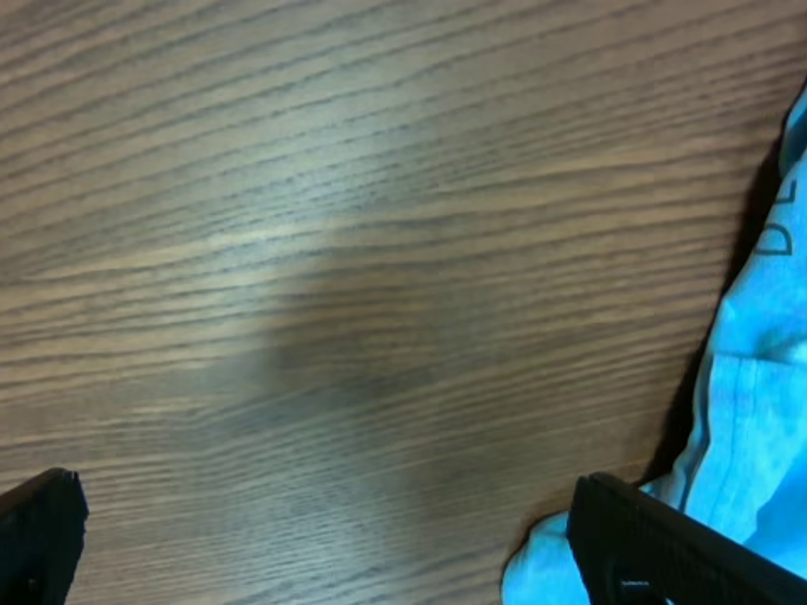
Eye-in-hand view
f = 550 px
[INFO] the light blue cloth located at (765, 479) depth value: 20.9 cm
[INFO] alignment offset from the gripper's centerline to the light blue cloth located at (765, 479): Right by 17.0 cm and down by 7.9 cm
